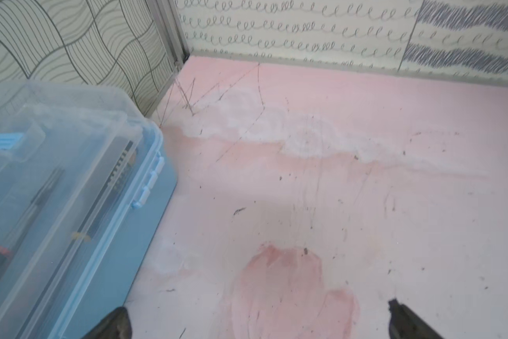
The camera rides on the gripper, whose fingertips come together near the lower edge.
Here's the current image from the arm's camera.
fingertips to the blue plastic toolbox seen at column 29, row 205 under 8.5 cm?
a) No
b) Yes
a
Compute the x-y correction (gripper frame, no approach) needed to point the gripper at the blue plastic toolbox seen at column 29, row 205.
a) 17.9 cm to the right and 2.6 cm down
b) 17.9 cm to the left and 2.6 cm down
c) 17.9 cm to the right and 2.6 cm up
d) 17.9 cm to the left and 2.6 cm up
b
